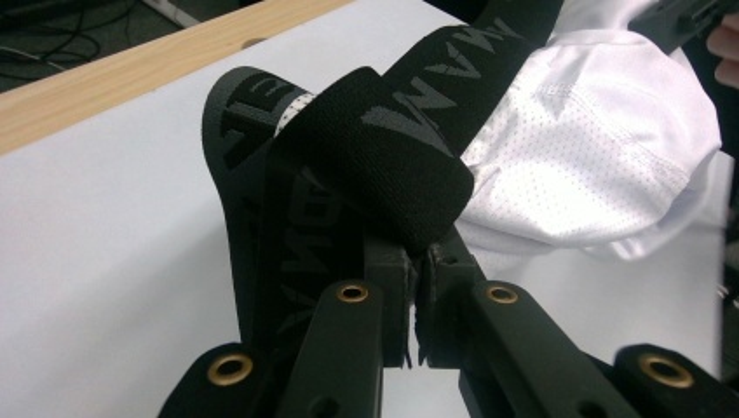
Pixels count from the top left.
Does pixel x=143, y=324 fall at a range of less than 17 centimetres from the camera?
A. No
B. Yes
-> A. No
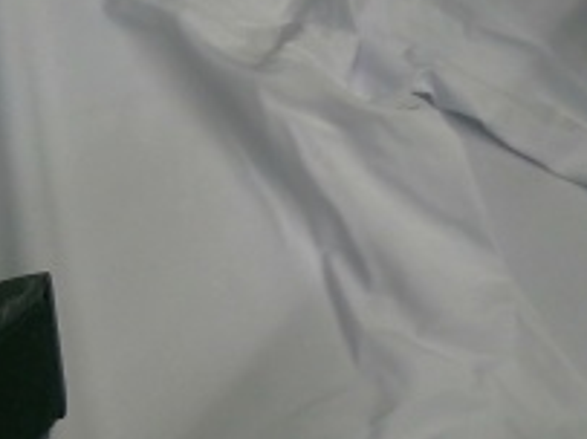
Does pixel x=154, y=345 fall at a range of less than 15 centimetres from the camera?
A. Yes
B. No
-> B. No
